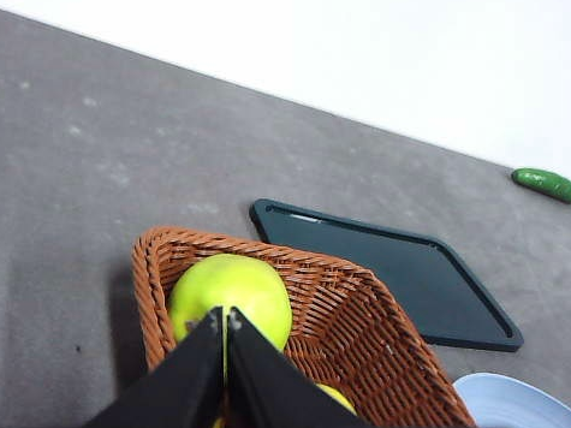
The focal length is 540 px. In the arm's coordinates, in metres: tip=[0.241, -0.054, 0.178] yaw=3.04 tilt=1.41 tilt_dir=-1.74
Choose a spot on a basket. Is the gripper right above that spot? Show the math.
Basket: at (360, 346)
Where the gripper would land: below the picture
Error right in the picture ~ 0.160 m
Error up in the picture ~ 0.185 m
Picture right, in the arm's axes = (cos(yaw), sin(yaw)) = (cos(3.04), sin(3.04)) = (-0.995, 0.101)
Picture up, in the arm's axes = (-sin(yaw), cos(yaw)) = (-0.101, -0.995)
Move = error right * picture right + error up * picture up = 0.160 * (-0.995, 0.101) + 0.185 * (-0.101, -0.995) = (-0.178, -0.168) m
Target = tip + move = (0.241, -0.054) + (-0.178, -0.168) = (0.063, -0.222) m
Length of the move = sqrt((-0.178)**2 + (-0.168)**2) = 0.245 m
Lined up (within 0.02 m)? 0.245 >= 0.02, so no
